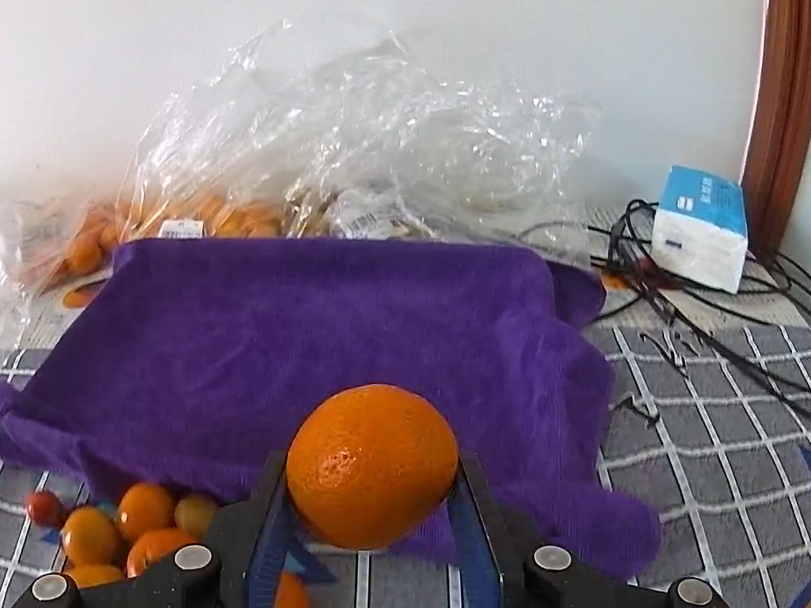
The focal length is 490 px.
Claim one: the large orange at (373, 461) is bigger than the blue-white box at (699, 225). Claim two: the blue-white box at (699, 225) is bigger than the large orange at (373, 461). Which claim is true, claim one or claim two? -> claim two
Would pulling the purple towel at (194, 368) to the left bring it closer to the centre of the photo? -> no
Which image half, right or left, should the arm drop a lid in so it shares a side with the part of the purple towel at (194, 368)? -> left
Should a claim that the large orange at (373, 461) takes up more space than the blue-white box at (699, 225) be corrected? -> yes
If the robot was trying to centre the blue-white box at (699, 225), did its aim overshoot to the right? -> no
